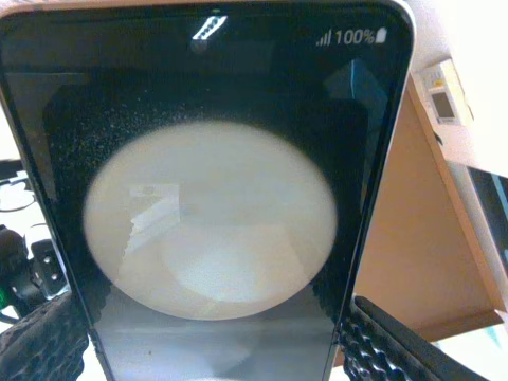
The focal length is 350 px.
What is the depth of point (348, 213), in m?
0.07
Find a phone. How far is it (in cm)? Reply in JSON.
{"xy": [198, 212], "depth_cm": 7.3}
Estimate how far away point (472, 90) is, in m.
0.57
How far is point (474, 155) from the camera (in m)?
0.67
